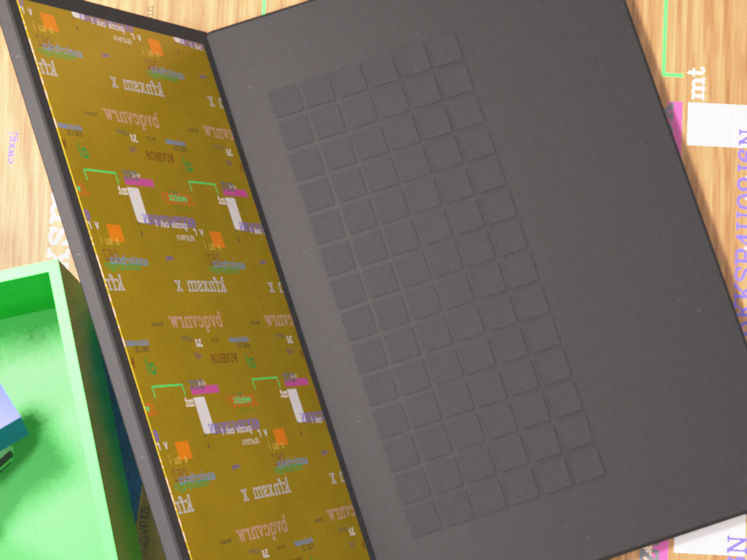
the surface at (615,101) camera range: 1210 mm
the surface at (602,15) depth value: 1217 mm
depth of the surface at (36,363): 1197 mm
range the laptop at (393,277) to the surface at (482,271): 50 mm
distance from camera to the surface at (420,225): 1198 mm
the laptop at (393,277) distance from lens: 1194 mm
